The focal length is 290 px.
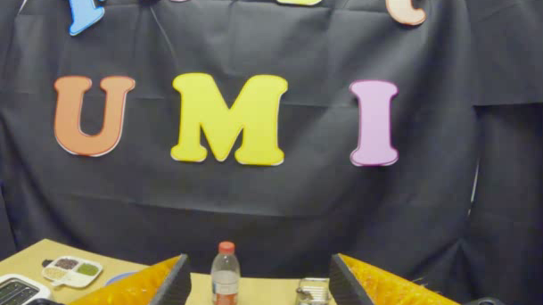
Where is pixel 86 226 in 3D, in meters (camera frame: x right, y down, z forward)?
(-0.667, 0.323, 0.851)

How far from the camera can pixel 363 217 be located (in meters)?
0.927

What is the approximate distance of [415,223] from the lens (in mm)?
907

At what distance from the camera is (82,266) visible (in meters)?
0.646

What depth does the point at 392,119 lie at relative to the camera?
889 mm

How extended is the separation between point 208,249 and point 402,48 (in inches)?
40.75

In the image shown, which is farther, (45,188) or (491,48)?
(45,188)

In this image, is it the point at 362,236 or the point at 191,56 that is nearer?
the point at 191,56

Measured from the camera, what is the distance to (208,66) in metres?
0.871

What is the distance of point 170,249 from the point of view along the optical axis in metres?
0.898

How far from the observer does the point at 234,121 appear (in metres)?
0.892

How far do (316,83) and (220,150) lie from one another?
15.45 inches

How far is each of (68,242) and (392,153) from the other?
124.6cm

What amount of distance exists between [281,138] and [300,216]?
0.295 m

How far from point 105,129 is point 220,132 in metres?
0.406

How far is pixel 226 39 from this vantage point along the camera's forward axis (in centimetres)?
86.4

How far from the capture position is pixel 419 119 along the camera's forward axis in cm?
89.2

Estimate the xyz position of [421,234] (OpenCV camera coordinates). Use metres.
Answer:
(0.542, 0.351, 0.903)

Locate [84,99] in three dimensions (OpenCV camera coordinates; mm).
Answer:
(-661, -204, 842)

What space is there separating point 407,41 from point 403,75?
153 millimetres
